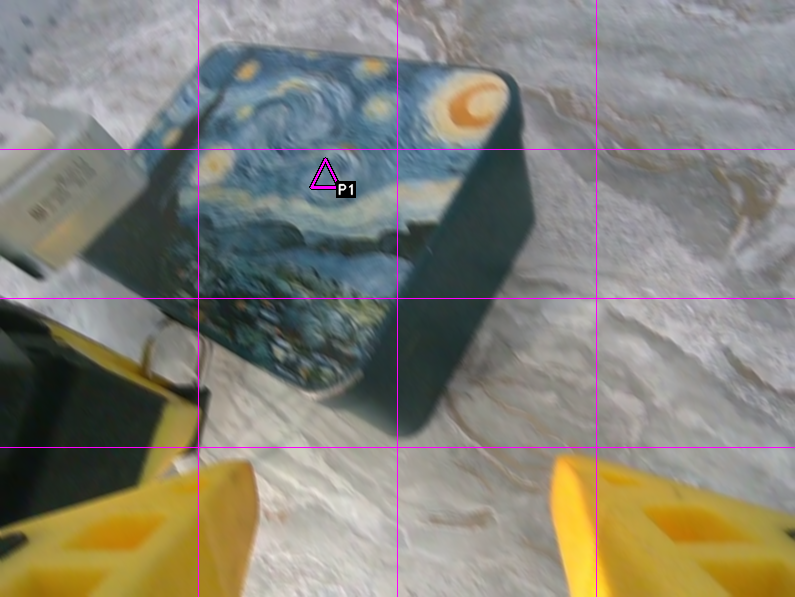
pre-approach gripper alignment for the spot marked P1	2.8 centimeters left, 3.8 centimeters up
